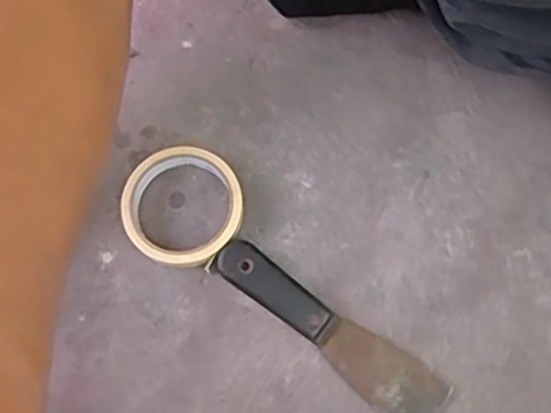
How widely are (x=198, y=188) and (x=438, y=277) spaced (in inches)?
8.12

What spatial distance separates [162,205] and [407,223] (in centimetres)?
20.0

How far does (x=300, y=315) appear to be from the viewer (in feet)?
1.619

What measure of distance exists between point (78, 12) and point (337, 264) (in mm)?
315

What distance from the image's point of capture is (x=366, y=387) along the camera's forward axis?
0.489 m

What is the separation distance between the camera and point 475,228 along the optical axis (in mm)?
522

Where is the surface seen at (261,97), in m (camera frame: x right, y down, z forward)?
(-0.012, -0.094, 0.559)

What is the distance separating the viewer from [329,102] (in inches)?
21.88

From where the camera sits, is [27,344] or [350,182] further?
[350,182]

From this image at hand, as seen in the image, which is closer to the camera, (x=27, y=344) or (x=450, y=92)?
(x=27, y=344)

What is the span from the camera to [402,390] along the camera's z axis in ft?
1.599

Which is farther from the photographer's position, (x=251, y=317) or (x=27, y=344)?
(x=251, y=317)

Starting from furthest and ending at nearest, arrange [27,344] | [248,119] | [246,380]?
[248,119] → [246,380] → [27,344]

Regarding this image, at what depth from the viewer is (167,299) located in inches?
20.18

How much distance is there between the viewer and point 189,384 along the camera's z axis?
1.629 feet

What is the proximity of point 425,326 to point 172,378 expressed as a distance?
196 millimetres

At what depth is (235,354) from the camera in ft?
1.643

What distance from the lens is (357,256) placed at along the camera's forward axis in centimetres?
52.1

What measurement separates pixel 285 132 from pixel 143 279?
167mm

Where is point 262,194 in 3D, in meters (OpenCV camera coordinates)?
(-0.011, -0.010, 0.535)

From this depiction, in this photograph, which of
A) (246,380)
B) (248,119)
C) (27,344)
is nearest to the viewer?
(27,344)

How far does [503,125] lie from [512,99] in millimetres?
29

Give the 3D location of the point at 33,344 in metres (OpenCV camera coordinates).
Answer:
(-0.094, 0.053, 0.261)
